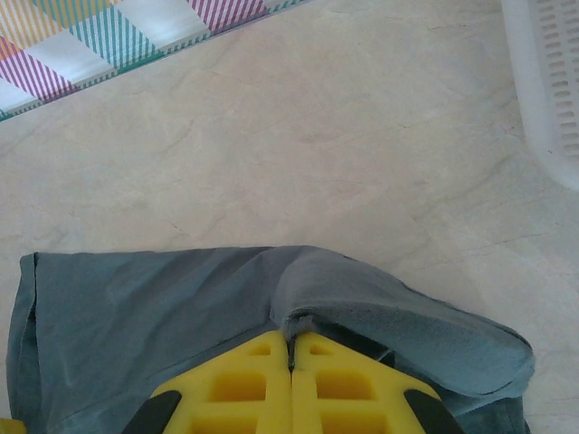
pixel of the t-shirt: 154,307
